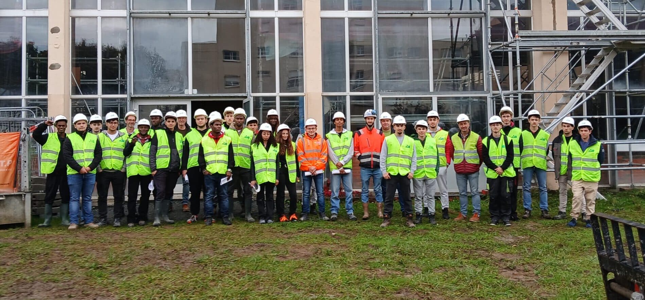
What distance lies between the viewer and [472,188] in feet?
29.6

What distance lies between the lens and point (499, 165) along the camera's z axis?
8672 millimetres

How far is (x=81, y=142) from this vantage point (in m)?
8.66

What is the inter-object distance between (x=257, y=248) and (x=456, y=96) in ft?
24.6

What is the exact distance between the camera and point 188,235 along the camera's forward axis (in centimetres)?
779

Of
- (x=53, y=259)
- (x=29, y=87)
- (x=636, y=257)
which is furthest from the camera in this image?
(x=29, y=87)

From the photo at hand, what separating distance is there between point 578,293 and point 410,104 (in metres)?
7.89

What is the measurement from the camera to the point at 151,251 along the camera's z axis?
6.80 metres

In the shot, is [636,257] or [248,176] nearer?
[636,257]

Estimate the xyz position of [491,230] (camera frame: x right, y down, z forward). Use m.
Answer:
(2.65, 1.27, 8.12)

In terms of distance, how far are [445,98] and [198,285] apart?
28.8 feet

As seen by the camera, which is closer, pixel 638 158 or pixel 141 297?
pixel 141 297

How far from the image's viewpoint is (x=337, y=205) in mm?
9109

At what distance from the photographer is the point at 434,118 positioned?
961 centimetres

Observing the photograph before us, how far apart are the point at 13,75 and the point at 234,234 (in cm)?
760

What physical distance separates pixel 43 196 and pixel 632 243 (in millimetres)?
9622

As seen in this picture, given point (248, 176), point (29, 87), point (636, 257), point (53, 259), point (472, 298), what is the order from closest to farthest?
1. point (636, 257)
2. point (472, 298)
3. point (53, 259)
4. point (248, 176)
5. point (29, 87)

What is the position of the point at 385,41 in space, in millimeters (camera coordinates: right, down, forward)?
(1549, -2664, 12727)

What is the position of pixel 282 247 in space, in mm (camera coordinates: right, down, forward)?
(-535, 1303, 6945)

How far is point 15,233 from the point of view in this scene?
326 inches

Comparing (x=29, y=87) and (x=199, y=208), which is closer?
(x=199, y=208)

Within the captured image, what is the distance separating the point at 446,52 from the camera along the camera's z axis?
12.8m

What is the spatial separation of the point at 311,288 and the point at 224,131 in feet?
14.8
